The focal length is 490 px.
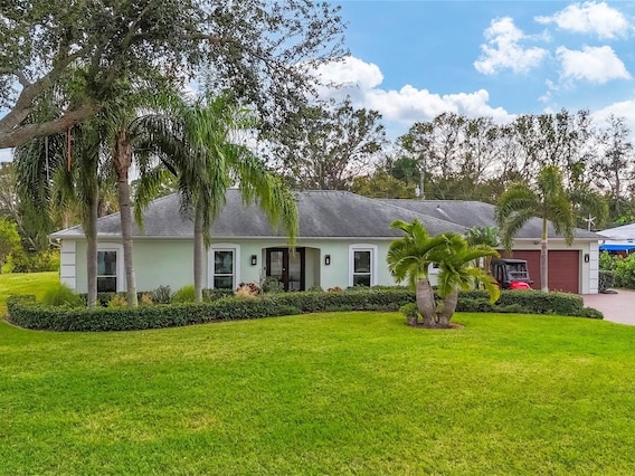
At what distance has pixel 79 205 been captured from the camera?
1336cm

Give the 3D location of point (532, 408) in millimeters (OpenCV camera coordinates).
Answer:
(2851, 2259, 6494)

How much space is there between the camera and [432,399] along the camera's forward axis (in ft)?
22.2

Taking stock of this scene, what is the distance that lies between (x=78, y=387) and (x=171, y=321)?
561 cm

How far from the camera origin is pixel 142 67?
7625mm

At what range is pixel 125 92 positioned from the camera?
8563 mm

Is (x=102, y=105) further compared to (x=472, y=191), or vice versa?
(x=472, y=191)

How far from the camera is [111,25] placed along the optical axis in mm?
6710

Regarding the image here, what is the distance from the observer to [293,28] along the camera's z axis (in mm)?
7859

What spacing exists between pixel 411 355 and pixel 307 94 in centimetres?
511

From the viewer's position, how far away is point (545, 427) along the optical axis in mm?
5860

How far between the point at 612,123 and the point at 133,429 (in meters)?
48.9

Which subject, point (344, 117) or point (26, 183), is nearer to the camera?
point (26, 183)

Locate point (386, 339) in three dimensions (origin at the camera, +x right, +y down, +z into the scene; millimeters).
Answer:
(1521, 2238, 10807)

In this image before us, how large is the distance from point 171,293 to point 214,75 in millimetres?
10678

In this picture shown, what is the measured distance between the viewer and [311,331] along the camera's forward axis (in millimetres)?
11734

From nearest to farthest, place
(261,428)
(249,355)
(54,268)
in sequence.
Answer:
(261,428), (249,355), (54,268)

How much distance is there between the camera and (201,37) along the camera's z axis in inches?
285

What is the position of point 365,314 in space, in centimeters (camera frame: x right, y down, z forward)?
(143, 231, 1474)

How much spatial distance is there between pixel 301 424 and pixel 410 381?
2353mm

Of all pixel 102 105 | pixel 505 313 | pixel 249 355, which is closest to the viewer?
pixel 102 105

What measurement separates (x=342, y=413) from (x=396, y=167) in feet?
125
